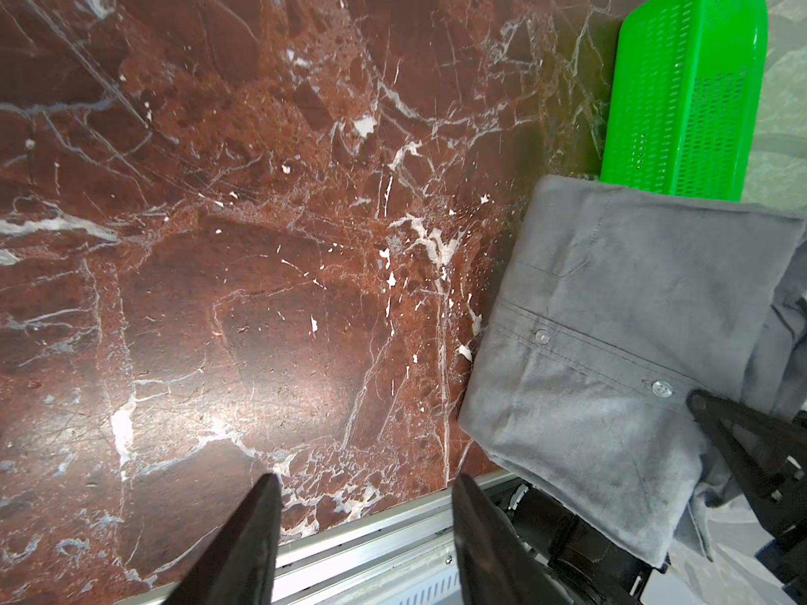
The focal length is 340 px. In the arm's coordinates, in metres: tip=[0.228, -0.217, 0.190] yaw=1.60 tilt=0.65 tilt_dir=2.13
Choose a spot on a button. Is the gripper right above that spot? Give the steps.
Button: pixel (661, 388)
Spot straight below the gripper: (224, 341)
Error right in the image ≈ 0.276 m
Error up in the image ≈ -0.037 m
Image right, in the arm's axes = (cos(yaw), sin(yaw)) = (cos(1.60), sin(1.60)) = (-0.029, 1.000)
Image up, in the arm's axes = (-sin(yaw), cos(yaw)) = (-1.000, -0.029)
Move = error right * image right + error up * image up = 0.276 * (-0.029, 1.000) + (-0.037) * (-1.000, -0.029) = (0.029, 0.277) m
Target = tip + move = (0.228, -0.217) + (0.029, 0.277) = (0.257, 0.060) m
Distance to move = sqrt(0.029^2 + 0.277^2) = 0.279 m
Lined up (within 0.02 m)? 0.279 >= 0.02, so no
